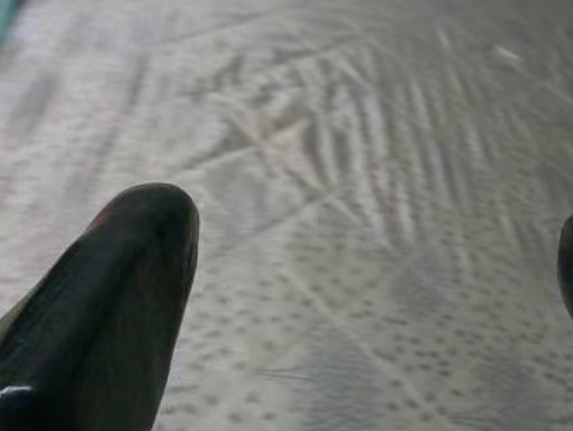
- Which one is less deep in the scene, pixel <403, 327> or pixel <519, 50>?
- pixel <403, 327>
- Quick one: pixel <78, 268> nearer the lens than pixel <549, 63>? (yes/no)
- yes
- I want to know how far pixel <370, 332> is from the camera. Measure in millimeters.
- 468 millimetres
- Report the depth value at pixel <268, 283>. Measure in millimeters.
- 482 millimetres
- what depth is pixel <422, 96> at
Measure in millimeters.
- 726 millimetres
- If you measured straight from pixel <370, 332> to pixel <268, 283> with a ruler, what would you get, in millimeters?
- 92 millimetres
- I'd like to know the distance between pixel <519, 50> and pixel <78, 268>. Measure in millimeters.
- 949 millimetres
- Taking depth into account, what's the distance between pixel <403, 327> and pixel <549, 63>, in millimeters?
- 622 millimetres
